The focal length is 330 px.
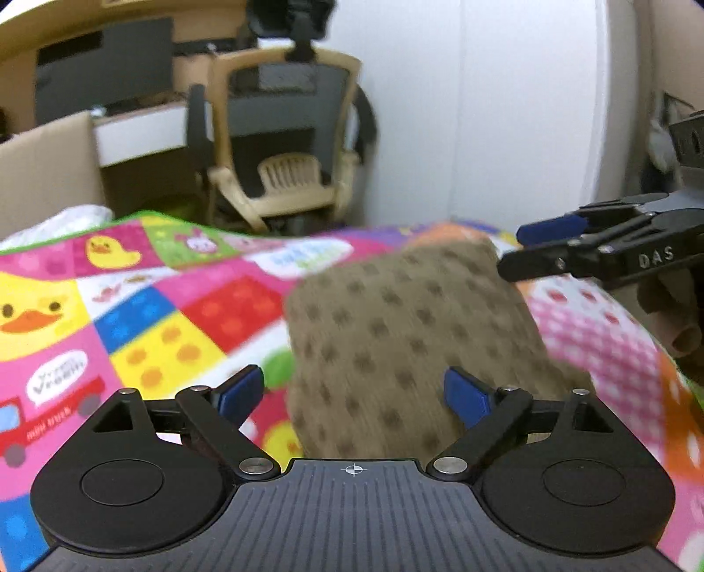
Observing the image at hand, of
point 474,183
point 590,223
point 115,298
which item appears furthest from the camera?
point 474,183

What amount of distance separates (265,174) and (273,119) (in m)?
0.172

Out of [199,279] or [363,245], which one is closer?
[199,279]

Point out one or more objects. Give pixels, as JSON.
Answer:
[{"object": "dark monitor", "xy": [106, 66]}]

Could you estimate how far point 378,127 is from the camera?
1.022 m

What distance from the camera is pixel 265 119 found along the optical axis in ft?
2.815

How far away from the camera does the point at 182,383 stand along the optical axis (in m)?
0.249

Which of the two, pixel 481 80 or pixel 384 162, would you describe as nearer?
pixel 481 80

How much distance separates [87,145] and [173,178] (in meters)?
0.495

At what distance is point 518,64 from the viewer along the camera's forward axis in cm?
55.9

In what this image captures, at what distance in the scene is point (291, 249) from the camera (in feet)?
1.507

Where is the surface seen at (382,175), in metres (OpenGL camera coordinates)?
(0.105, 0.399, -1.092)

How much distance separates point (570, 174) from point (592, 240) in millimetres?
626

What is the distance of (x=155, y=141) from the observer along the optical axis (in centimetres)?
96.4

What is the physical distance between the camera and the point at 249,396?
11.8 cm

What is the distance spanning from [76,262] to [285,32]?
765 millimetres

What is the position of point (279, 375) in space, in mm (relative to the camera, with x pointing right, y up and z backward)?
(-61, -71, -267)

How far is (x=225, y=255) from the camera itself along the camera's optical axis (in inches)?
27.54
